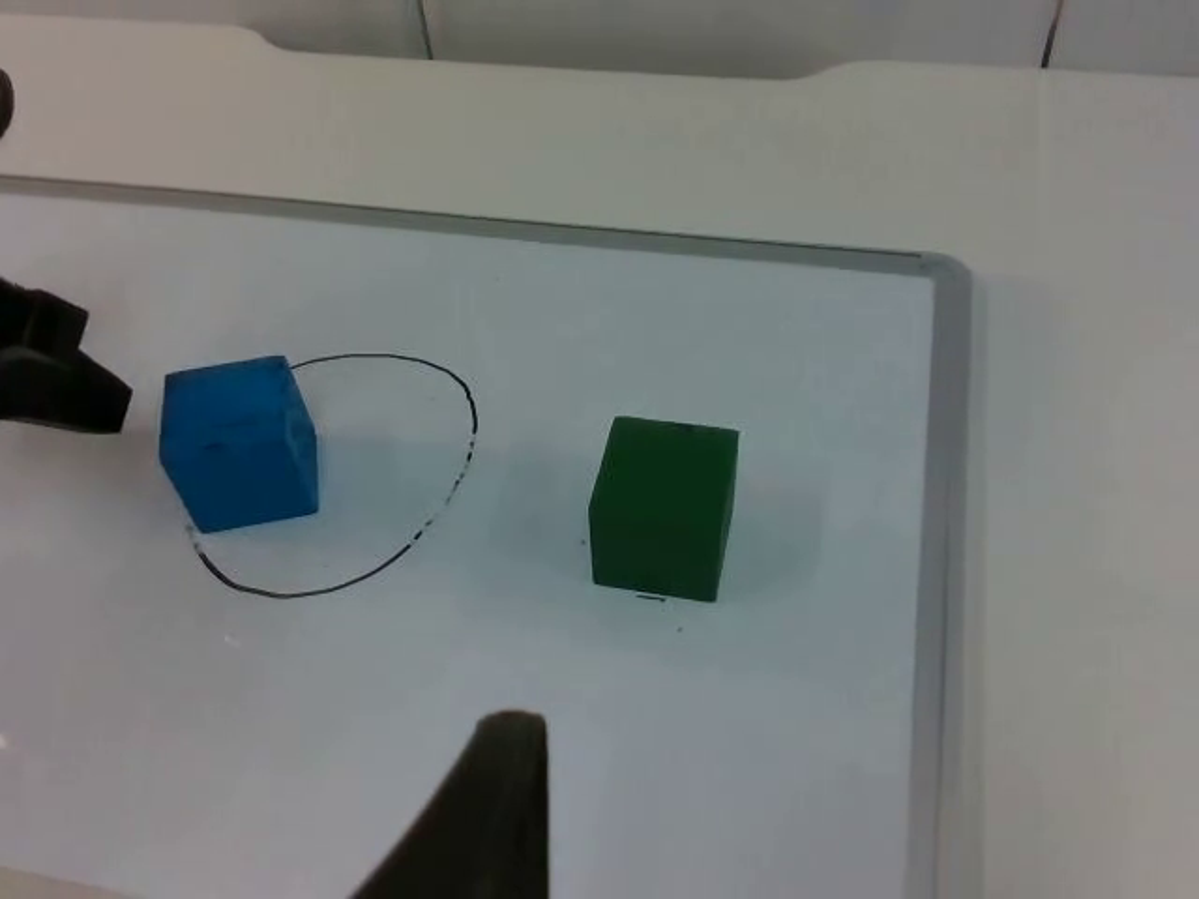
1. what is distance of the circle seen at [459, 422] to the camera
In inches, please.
20.3 in
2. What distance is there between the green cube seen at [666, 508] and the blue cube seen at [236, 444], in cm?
16.9 cm
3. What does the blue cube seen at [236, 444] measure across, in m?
0.064 m
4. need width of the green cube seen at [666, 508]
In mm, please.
52 mm
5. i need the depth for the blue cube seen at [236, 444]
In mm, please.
443 mm
